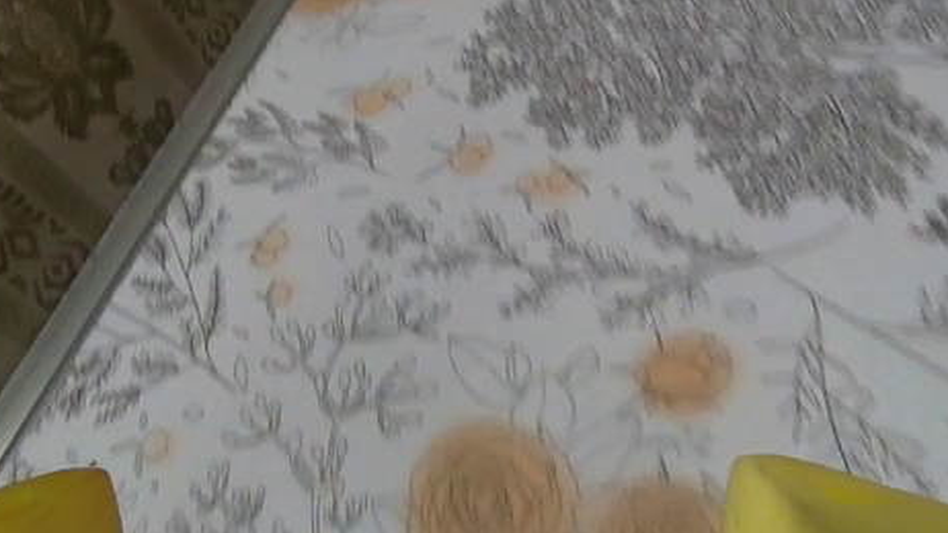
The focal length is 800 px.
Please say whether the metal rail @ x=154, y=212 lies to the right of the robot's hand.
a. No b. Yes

a

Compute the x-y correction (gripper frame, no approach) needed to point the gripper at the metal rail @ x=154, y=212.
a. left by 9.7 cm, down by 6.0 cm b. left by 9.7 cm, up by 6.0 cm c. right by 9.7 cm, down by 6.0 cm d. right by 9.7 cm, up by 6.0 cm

a

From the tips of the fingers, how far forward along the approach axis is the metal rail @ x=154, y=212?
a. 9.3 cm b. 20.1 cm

b

